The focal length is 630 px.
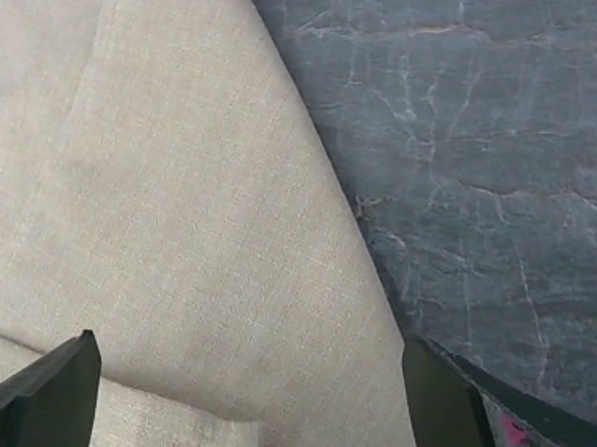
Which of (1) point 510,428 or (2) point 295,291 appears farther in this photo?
(2) point 295,291

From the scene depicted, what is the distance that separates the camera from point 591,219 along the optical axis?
0.188 meters

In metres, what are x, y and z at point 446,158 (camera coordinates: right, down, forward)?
(0.047, -0.020, 0.206)

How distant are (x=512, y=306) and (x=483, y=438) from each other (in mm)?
92

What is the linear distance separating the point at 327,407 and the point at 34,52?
198 mm

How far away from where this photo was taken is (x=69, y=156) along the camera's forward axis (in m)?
0.245

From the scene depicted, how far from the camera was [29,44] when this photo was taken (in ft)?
0.896

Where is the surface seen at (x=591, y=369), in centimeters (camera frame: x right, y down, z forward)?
(8.1, 4.0, 17.5)

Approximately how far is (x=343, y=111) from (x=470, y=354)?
9.2 centimetres

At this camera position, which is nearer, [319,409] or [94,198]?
[319,409]

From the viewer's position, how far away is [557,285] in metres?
0.184

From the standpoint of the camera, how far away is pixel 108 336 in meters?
0.216

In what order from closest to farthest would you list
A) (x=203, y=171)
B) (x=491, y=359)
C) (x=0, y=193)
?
(x=491, y=359) < (x=203, y=171) < (x=0, y=193)

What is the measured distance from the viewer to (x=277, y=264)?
0.202 m

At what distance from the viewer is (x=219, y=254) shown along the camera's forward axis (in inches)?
8.33

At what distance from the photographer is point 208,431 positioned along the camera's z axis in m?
0.172

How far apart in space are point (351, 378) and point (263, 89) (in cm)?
10.1

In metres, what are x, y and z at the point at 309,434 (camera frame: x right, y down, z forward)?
(0.003, 0.063, 0.184)

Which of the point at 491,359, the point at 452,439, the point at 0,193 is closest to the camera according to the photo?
the point at 452,439

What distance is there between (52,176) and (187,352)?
0.096 metres

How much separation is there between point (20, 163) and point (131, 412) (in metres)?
0.127

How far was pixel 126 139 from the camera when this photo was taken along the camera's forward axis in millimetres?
239
